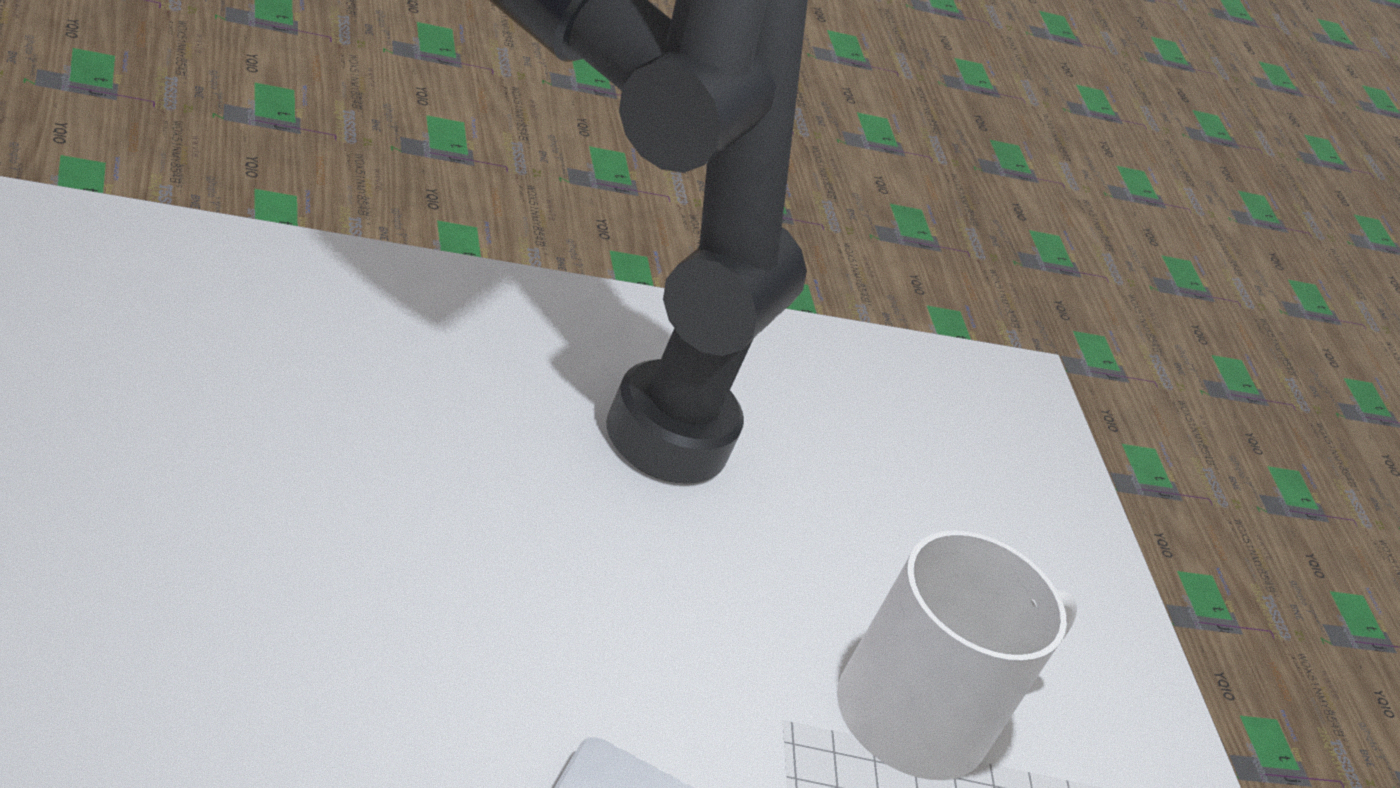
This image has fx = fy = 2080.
(1) What is the depth value of the spot at [1164, 399]? Roughly is fine.
Solution: Roughly 2.8 meters.
(2) From where the camera stands, is the mug located at [940, 677] or the spot at [1201, 7] closer?
Solution: The mug located at [940, 677].
(3) Find the depth of the spot at [169, 5]. Roughly is fine.
Solution: Roughly 2.7 meters.
(4) Estimate depth: the spot at [951, 737]. Roughly is fine.
Solution: Roughly 1.0 meters.
(5) Does the spot at [1227, 332] lie beyond 4.6 meters of the camera?
Solution: No.
(6) depth of the spot at [564, 781]
Roughly is fine.
Solution: Roughly 1.0 meters.
